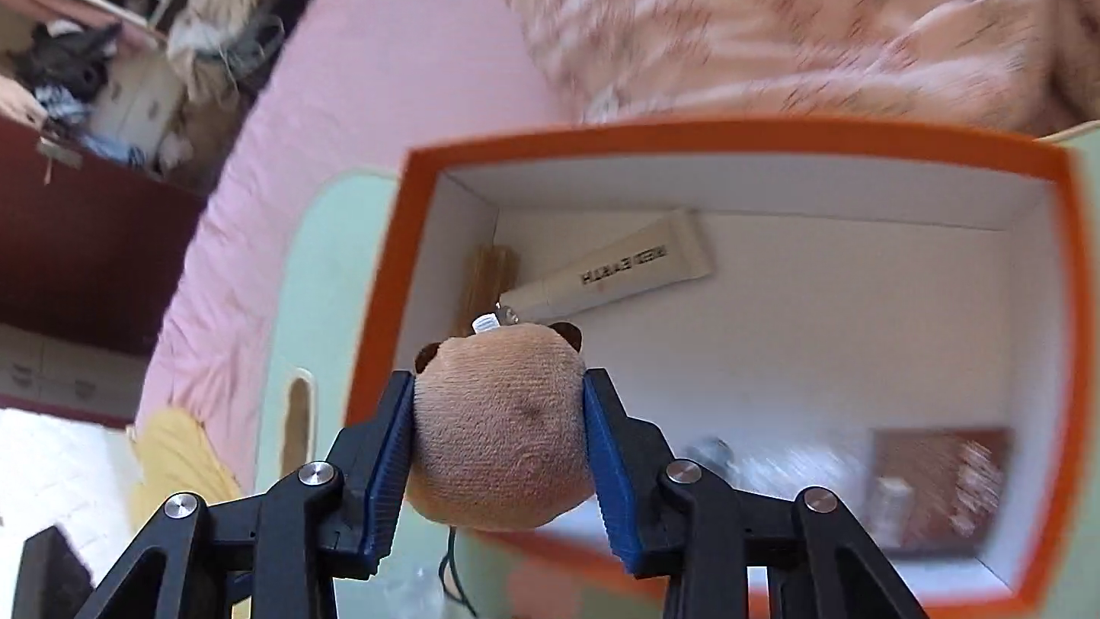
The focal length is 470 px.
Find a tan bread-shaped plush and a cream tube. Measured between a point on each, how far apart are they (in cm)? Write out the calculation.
Tan bread-shaped plush: pixel (500, 448), depth ≈ 9.8 cm
Cream tube: pixel (665, 251), depth ≈ 17.8 cm
Gap across the image ≈ 8.0 cm
Depth gap = 17.8 − 9.8 = 8.0 cm
Total distance = √(gap across the image² + depth gap²) = √(8.0² + 8.0²) = 11.3 cm
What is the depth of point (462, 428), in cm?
10.1
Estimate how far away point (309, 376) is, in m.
0.287
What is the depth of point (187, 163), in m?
1.566
